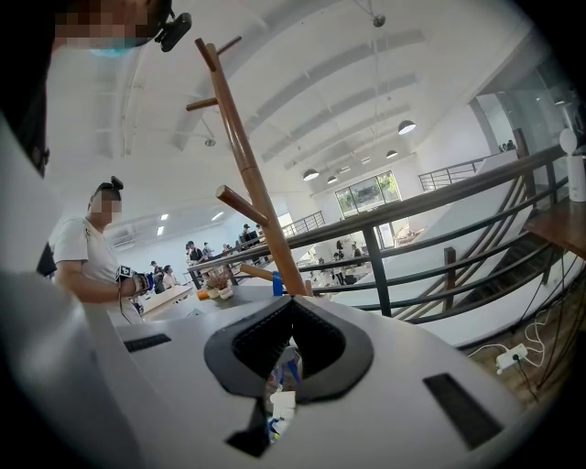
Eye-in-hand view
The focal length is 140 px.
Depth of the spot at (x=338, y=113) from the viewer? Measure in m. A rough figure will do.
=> 3.24m
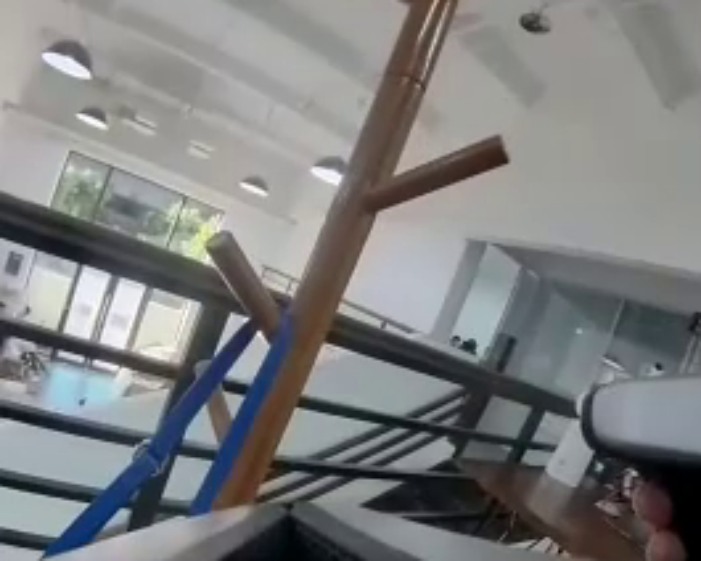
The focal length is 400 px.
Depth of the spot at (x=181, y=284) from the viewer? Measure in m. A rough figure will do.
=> 0.74m
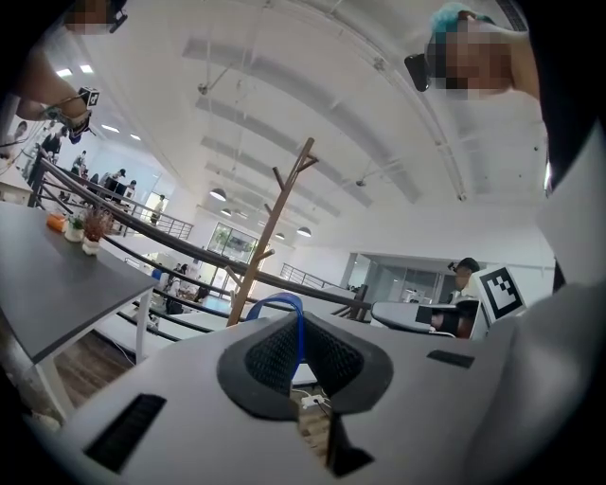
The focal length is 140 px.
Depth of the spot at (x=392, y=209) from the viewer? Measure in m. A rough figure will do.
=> 3.68m
